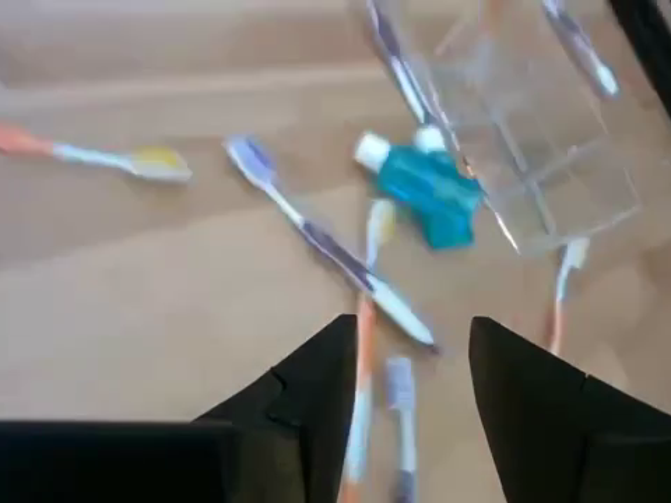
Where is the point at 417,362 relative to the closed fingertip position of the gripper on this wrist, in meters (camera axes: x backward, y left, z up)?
(-0.183, -0.035, -0.052)

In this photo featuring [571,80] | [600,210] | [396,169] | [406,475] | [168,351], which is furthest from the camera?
[571,80]

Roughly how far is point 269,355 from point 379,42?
0.267 m

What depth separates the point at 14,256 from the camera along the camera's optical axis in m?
0.226

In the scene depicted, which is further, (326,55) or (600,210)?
(600,210)

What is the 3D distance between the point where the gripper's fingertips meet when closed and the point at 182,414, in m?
0.167

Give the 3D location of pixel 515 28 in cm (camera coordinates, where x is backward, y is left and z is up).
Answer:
(-45.7, -18.7, 23.2)

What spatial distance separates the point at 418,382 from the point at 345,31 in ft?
0.891

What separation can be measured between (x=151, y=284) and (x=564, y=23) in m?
0.515

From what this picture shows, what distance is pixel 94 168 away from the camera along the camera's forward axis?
0.829 feet

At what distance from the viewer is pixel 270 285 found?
27.0cm

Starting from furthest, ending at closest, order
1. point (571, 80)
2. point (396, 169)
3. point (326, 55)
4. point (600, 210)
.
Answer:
point (571, 80), point (600, 210), point (326, 55), point (396, 169)

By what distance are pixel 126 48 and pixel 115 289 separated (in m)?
0.149

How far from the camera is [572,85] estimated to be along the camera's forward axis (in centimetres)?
46.8

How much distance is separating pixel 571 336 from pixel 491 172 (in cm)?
15.0

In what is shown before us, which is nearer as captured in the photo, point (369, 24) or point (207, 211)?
point (207, 211)

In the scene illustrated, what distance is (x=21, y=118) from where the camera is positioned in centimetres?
24.7

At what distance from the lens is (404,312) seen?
0.292 m

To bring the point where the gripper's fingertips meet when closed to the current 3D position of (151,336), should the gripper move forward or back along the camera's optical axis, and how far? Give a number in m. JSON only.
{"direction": "forward", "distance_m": 0.129}

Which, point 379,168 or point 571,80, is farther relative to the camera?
point 571,80

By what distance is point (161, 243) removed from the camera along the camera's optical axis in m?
0.253

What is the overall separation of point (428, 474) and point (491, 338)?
0.715 ft

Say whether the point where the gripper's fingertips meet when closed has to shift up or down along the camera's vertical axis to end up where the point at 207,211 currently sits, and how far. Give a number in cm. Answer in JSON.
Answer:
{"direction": "up", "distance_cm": 4.3}

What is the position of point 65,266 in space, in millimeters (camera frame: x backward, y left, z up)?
(-233, 133, -7)

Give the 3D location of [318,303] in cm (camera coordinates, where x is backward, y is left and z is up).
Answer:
(-27.7, 1.0, -3.2)

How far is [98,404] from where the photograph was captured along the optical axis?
21.9cm

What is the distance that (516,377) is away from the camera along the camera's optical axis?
75mm
